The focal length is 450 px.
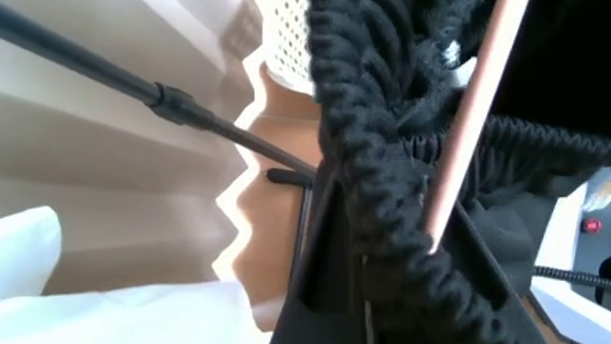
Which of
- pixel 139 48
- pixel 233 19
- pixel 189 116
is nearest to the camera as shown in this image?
pixel 189 116

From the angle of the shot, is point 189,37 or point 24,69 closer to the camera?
point 24,69

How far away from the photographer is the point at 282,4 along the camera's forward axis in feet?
3.327

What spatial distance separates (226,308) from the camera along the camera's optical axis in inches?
32.58

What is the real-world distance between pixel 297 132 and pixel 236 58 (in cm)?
25.3

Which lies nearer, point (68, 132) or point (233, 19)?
point (68, 132)

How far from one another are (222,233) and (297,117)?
0.382m

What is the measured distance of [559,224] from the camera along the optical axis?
32.42 inches

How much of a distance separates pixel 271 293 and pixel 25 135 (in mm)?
766

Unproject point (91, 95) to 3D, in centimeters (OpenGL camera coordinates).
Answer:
(-31.6, 11.4, -70.5)

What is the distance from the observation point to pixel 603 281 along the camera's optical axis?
30.21 inches

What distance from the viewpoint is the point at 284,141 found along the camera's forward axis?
4.163 ft

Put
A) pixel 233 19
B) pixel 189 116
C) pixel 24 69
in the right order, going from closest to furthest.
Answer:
pixel 189 116 < pixel 24 69 < pixel 233 19

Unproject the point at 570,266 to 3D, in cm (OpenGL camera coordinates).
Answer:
(51.4, -18.2, -79.8)

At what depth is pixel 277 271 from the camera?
123.3cm

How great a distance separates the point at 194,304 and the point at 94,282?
15.3 centimetres

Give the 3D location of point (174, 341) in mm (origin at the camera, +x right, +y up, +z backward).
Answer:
(-186, -244, -644)

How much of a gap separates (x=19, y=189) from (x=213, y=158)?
0.445m

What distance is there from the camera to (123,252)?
77.5 cm

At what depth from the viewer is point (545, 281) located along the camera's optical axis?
0.767 metres

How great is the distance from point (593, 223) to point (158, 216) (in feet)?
2.876

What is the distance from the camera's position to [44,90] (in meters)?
0.610

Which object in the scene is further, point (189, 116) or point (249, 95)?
point (249, 95)
